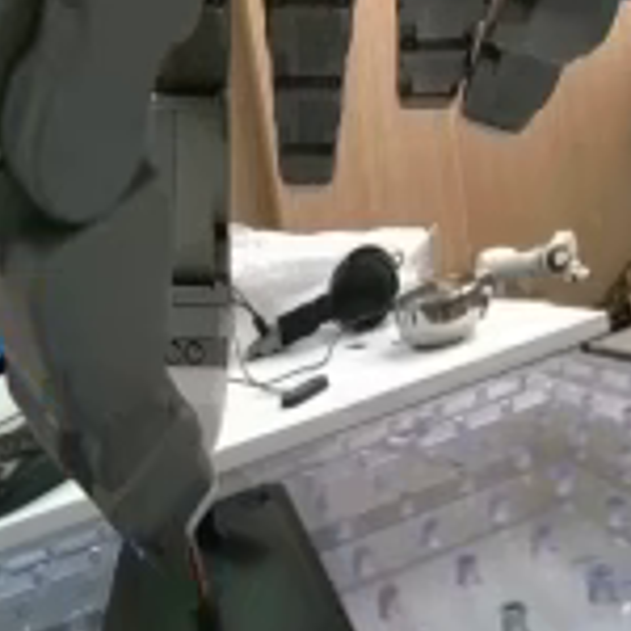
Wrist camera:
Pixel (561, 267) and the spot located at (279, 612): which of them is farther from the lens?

pixel (561, 267)

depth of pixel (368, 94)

around 8.3 ft

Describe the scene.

Large dark grey robot parts fill the left side and top of a blurry view. Behind them, a white surface holds a black rounded object with a handle, a shiny metal bowl-like object and a small dark item with a cable. There is a wood-toned panel at the back and a pale patterned covering in front.

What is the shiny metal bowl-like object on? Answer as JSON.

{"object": "shiny metal bowl-like object", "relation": "on", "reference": "white surface"}

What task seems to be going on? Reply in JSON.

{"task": "unclear; possibly reaching toward items on a white surface"}

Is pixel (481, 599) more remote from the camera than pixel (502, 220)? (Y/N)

N

